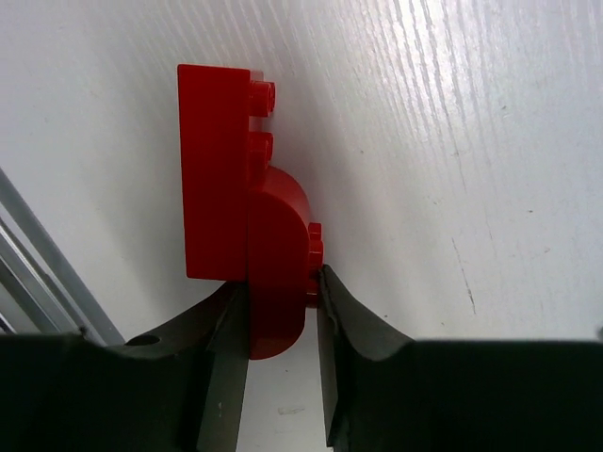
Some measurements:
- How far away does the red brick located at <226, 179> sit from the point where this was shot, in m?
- 0.109 m
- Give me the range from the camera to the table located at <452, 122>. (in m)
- 0.127 m
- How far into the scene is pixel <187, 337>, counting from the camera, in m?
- 0.077 m
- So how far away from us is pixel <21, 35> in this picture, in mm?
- 126 mm
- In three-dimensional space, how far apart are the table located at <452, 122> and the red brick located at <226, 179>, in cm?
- 8.0 cm
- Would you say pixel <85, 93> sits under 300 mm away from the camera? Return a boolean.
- True
